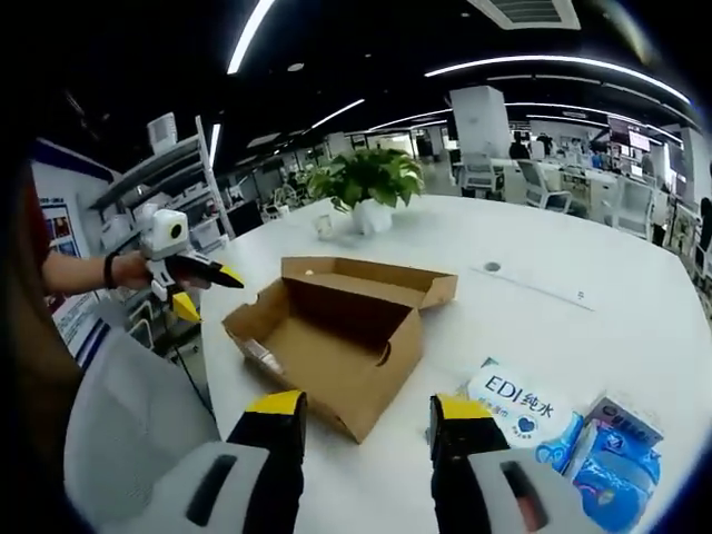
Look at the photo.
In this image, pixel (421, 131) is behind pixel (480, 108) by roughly 1.4 meters.
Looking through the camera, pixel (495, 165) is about 2.5 meters away.
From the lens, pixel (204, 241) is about 1.9 meters away.
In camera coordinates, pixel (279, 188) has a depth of 5.2 meters.
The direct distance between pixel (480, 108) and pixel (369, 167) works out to 5.2 meters.
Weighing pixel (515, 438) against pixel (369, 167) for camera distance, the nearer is pixel (515, 438).
